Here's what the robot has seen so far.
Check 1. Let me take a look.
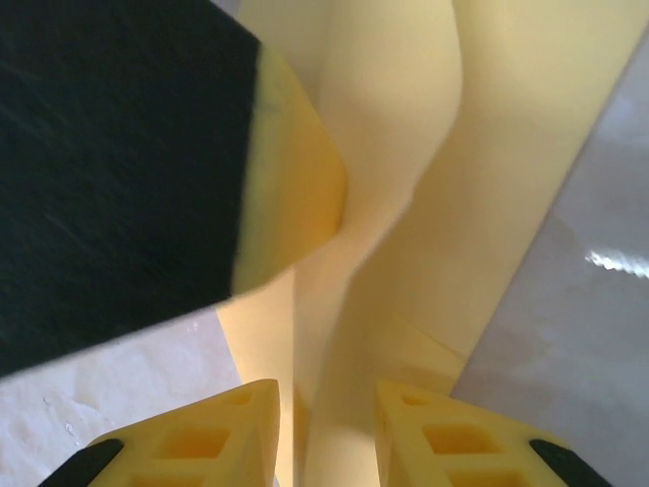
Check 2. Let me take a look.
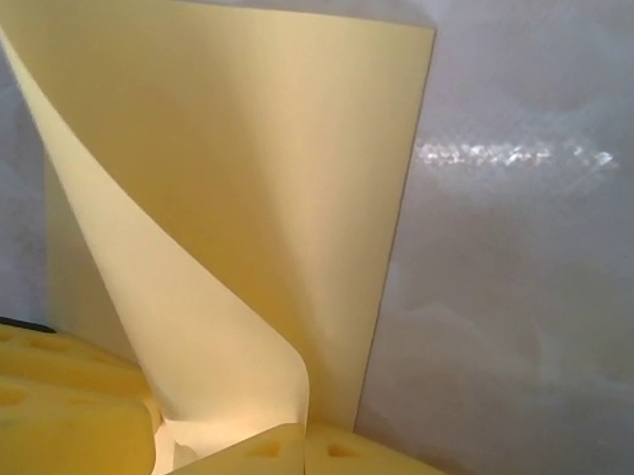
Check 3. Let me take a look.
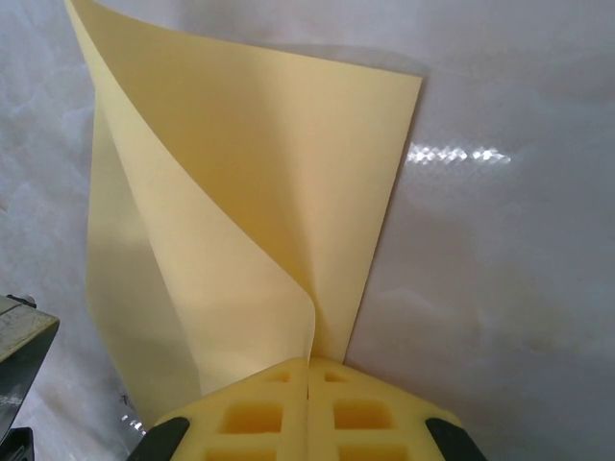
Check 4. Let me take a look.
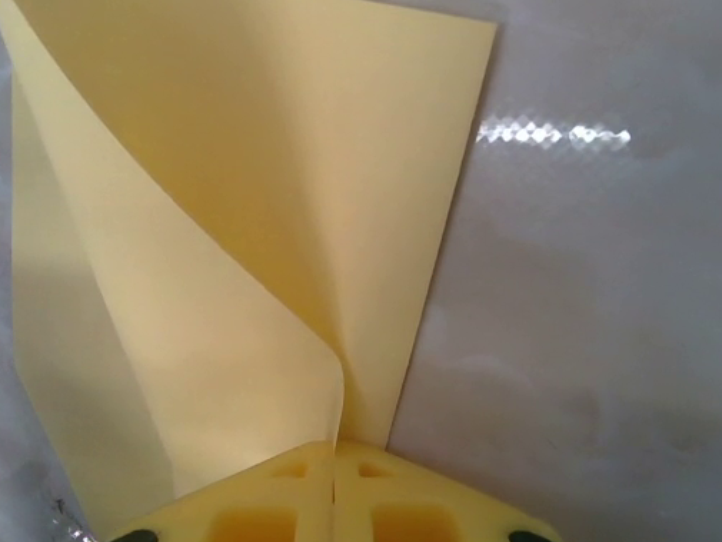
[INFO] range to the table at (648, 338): 7 cm
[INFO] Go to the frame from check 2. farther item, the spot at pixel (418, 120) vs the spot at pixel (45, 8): The spot at pixel (45, 8)
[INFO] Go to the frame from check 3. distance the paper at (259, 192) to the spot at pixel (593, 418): 7 cm
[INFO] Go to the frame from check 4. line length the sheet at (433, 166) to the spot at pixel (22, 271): 10 cm
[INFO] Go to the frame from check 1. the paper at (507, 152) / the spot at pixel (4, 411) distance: 22 cm
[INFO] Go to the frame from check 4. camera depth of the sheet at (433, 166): 7 cm
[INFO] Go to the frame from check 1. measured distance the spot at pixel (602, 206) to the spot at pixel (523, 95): 3 cm
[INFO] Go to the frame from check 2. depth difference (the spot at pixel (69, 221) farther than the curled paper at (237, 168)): 4 cm
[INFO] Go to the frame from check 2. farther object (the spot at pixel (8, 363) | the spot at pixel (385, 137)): The spot at pixel (8, 363)
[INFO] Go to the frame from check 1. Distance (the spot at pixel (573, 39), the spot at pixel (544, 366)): 7 cm
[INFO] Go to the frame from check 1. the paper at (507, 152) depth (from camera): 9 cm
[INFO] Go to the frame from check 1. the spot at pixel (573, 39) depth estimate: 8 cm
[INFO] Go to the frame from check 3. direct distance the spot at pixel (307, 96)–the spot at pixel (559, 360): 7 cm
